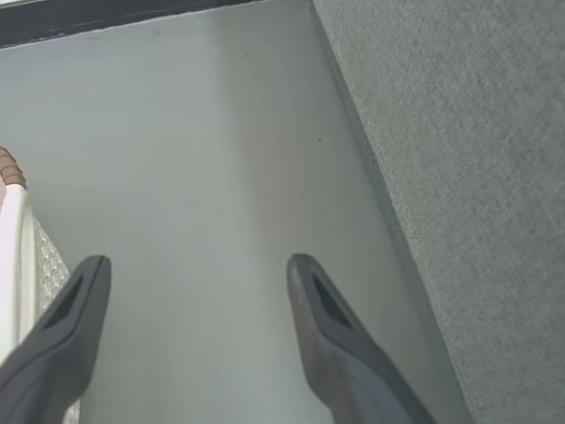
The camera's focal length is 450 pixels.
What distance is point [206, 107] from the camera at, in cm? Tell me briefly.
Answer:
From the viewpoint of this photo, point [206, 107] is 46.6 cm away.
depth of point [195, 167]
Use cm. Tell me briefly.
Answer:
Point [195, 167] is at a depth of 42.8 cm.
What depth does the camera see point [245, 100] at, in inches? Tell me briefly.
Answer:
The estimated depth of point [245, 100] from the camera is 18.6 in.
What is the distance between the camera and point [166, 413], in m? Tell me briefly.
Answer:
In camera coordinates, point [166, 413] has a depth of 0.312 m.
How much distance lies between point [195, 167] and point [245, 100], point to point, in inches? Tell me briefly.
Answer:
As the crow flies, point [195, 167] to point [245, 100] is 3.7 in.
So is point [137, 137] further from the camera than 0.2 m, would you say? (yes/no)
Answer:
yes
